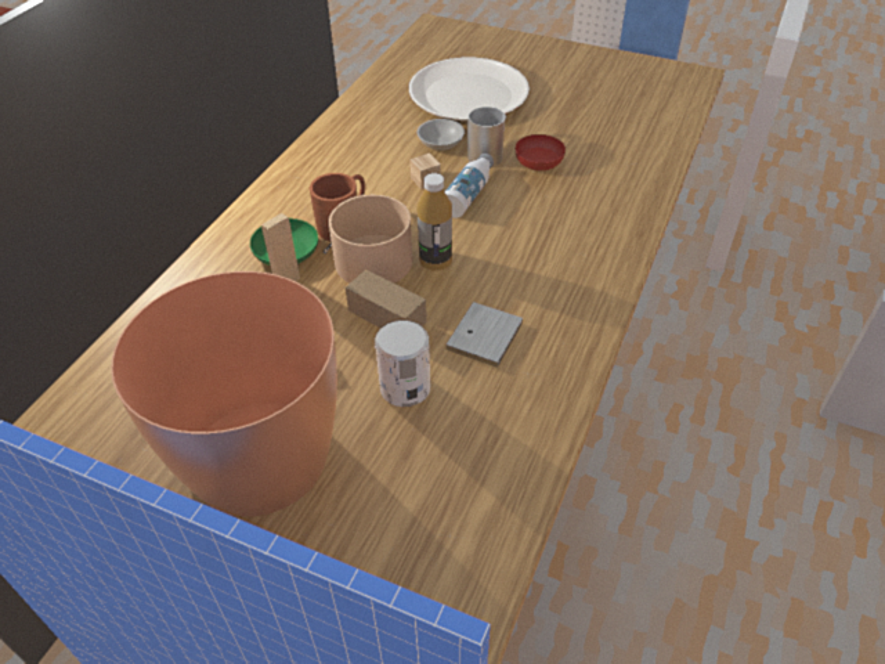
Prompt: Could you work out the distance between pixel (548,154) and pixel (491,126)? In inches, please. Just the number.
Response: 5.9

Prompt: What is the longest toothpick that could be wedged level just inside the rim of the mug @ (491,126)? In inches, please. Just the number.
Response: 2.7

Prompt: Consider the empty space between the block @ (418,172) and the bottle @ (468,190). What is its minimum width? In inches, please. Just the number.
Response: 1.5

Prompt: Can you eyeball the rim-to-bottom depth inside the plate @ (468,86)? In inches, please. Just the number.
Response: 0.8

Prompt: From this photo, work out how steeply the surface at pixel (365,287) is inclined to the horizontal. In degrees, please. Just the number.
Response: 1

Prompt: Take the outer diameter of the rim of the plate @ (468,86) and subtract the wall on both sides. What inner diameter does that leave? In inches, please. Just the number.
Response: 9.8

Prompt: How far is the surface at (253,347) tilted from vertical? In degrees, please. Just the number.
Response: 10

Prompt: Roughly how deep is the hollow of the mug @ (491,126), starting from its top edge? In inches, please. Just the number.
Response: 3.5

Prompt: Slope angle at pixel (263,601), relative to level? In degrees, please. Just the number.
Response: 90

